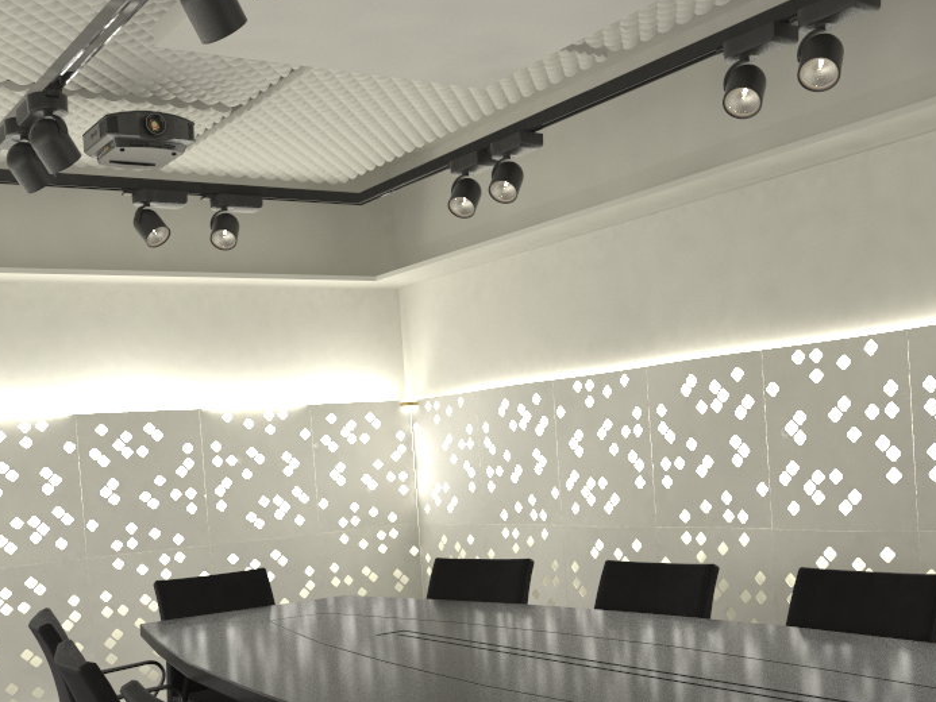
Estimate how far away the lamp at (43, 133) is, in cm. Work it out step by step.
Opposite edges: (31, 91), (70, 166)
Actual size ≈ 21.1 cm
Size in the image = √((70 − 31)² + (166 − 91)²) = 85 px
Focal length ≈ 1200 px
Distance = focal length × actual size / size in the image = 1200 × 21.1 / 85 = 297.9 cm
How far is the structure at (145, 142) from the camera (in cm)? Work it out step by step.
Opposite edges: (82, 137), (195, 141)
Actual size ≈ 40.6 cm
Size in the image = √((195 − 82)² + (141 − 137)²) = 113 px
Distance = focal length × actual size / size in the image = 1200 × 40.6 / 113 = 431.2 cm
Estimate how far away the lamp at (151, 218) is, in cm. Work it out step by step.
Opposite edges: (156, 189), (156, 247)
Actual size ≈ 19.6 cm
Size in the image = 247 − 189 = 58 px
Distance = focal length × actual size / size in the image = 1200 × 19.6 / 58 = 405.5 cm
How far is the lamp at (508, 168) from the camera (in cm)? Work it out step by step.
Opposite edges: (532, 130), (496, 201)
Actual size ≈ 24.4 cm
Size in the image = √((532 − 496)² + (201 − 130)²) = 80 px
Distance = focal length × actual size / size in the image = 1200 × 24.4 / 80 = 366.0 cm
